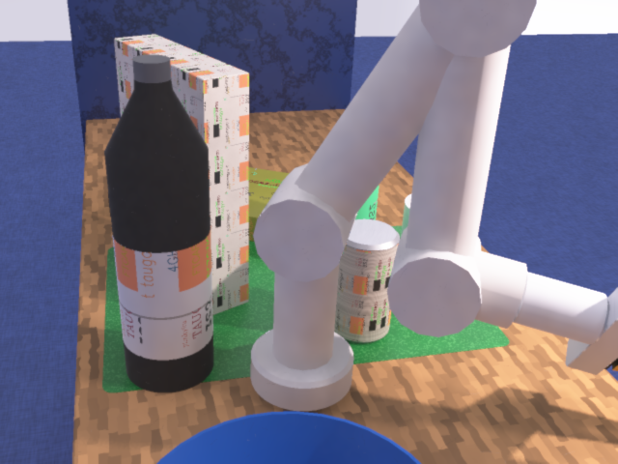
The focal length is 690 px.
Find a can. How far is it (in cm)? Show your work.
Pixel: (365, 281)
Opposite edges: (358, 343), (372, 220)
Size in the image = √((372 - 358)² + (343 - 220)²) = 124 px
True size ≈ 13.3 cm
Distance = focal length × true size / size in the image = 690 × 13.3 / 124 = 74.0 cm
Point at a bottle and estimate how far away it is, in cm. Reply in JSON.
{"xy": [161, 234], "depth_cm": 58.3}
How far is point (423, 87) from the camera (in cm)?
50.4
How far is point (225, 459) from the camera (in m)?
0.563
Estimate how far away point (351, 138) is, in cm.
53.6
